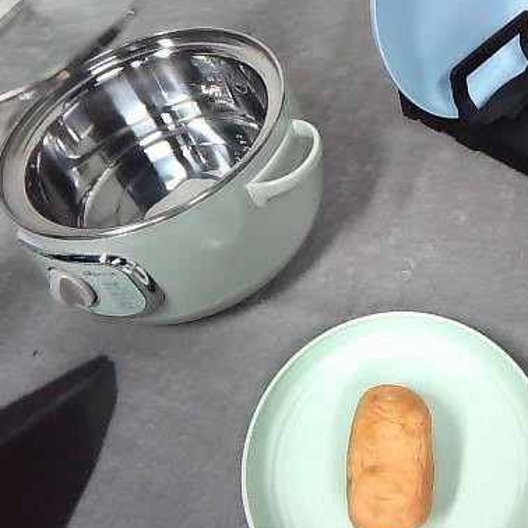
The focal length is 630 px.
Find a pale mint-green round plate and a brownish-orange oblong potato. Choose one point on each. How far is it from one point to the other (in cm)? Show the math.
Pale mint-green round plate: at (495, 454), depth ≈ 40.7 cm
Brownish-orange oblong potato: at (389, 447), depth ≈ 37.6 cm
Difference across the image ≈ 7.2 cm
Depth difference = 40.7 - 37.6 = 3.1 cm
Straight-line distance = √(difference across the image² + depth difference²) = √(7.2² + 3.1²) = 7.8 cm
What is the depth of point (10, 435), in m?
0.09
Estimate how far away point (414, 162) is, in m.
0.60
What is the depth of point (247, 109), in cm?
55.3
